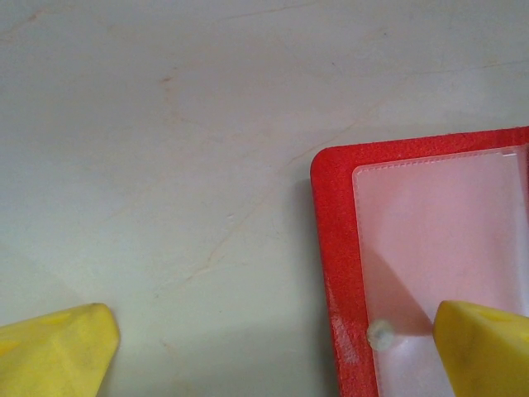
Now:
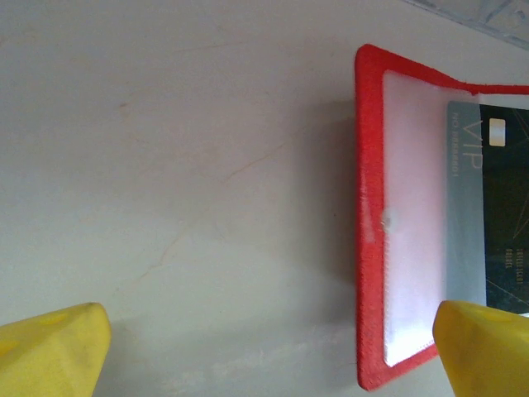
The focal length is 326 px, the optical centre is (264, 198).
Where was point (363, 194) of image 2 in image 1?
moved
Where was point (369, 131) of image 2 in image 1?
moved
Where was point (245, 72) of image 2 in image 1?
[306, 41]
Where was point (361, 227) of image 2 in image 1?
moved
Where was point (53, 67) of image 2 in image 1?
[91, 38]
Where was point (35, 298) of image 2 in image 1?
[62, 301]
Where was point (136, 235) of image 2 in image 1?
[178, 231]
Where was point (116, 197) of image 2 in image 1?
[156, 186]
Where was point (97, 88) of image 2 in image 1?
[138, 60]
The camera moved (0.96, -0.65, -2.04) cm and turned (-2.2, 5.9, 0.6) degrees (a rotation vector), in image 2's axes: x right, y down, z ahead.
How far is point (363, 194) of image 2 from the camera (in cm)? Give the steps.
Match in image 1: it moved, so can't triangulate
Depth ~ 10.1 cm
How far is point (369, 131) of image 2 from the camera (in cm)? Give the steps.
Match in image 1: it moved, so can't triangulate
Depth ~ 10.1 cm
